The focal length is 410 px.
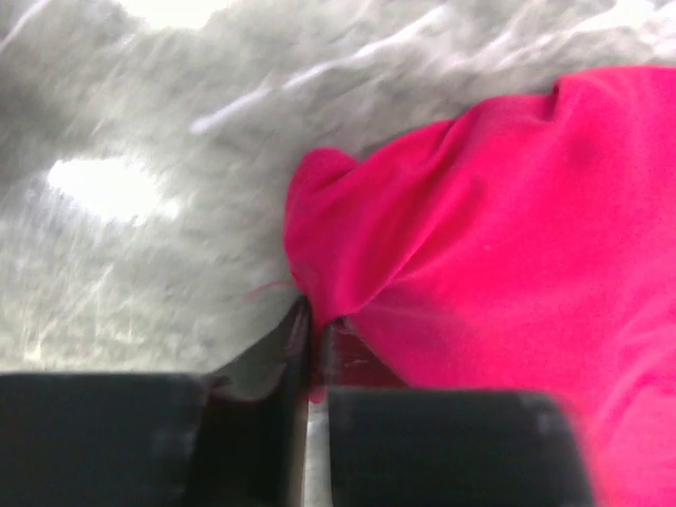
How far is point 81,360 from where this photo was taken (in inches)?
5.54

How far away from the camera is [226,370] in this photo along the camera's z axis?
3.24 inches

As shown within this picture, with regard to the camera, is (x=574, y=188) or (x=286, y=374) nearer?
(x=286, y=374)

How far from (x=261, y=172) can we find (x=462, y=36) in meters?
0.075

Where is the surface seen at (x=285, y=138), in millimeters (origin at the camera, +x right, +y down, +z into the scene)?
(-16, -36, 127)

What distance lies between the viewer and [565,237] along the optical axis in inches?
6.33

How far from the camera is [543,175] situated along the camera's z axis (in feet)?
0.484

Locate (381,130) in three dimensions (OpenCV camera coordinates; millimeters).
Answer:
(15, -40, 133)

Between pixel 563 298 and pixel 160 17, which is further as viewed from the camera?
pixel 563 298

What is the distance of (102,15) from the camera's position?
0.104 m

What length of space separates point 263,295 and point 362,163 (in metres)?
0.057

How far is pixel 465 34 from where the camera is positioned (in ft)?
0.415

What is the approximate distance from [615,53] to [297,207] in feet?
0.399

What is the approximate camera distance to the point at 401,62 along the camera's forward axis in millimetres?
126

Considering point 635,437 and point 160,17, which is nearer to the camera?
point 160,17

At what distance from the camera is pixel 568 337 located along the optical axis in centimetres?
18.0

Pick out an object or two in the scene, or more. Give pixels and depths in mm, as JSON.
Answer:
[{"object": "pink cloth", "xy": [508, 211], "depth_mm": 149}]
